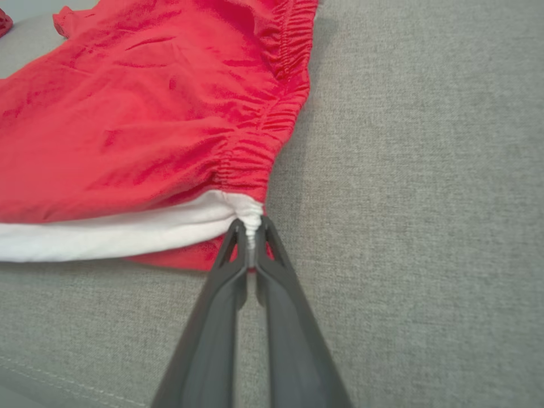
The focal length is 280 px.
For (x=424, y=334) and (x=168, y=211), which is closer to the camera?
(x=424, y=334)

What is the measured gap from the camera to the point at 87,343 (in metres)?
0.129

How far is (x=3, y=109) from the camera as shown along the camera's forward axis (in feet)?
0.603

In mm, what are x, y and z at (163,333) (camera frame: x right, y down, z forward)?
(-49, 59, 122)

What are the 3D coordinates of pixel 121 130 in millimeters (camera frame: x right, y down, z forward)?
(-90, -45, 159)

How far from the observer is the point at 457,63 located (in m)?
0.154

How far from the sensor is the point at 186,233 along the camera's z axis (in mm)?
127

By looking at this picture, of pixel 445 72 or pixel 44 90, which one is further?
pixel 44 90

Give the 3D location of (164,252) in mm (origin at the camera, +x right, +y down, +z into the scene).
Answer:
(-52, 24, 131)

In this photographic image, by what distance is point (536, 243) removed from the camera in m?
0.109

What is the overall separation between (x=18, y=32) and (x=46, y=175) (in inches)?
13.48

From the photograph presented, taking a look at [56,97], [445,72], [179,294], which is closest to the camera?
[179,294]

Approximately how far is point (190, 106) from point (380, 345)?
0.488ft

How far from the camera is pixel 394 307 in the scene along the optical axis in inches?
4.31

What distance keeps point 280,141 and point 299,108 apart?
0.076 feet

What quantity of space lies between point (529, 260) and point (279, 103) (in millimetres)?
122

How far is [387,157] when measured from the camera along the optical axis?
0.134 m

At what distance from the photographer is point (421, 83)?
0.151 meters

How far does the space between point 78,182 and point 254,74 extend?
0.120 meters

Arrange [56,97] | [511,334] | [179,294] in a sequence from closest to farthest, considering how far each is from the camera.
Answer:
1. [511,334]
2. [179,294]
3. [56,97]

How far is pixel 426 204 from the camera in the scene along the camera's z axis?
122 mm

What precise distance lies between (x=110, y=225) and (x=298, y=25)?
15.0cm
